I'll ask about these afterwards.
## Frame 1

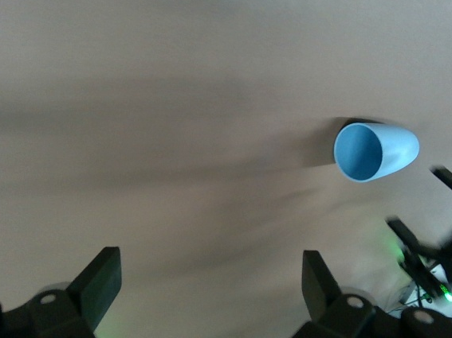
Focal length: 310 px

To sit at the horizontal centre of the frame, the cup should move left.
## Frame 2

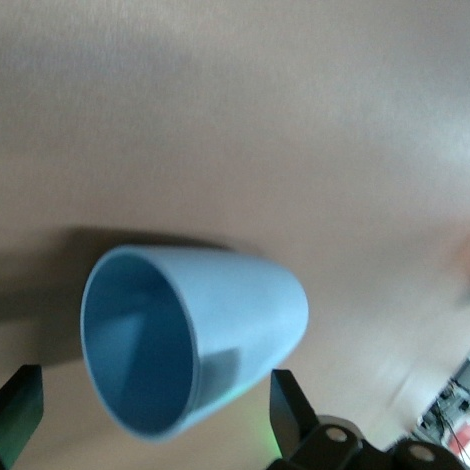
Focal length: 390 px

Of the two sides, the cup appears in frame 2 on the left.
